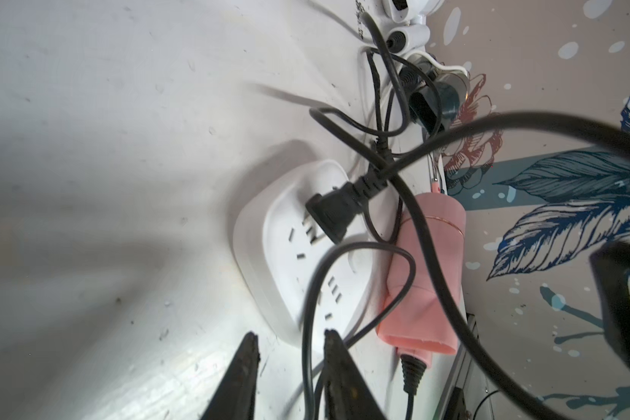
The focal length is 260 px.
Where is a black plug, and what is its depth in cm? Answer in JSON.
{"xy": [333, 209], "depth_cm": 13.3}
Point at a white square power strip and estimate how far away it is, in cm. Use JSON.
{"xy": [280, 242], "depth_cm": 13.3}
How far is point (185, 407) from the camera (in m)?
0.12
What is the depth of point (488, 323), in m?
0.55
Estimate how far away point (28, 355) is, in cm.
8.6
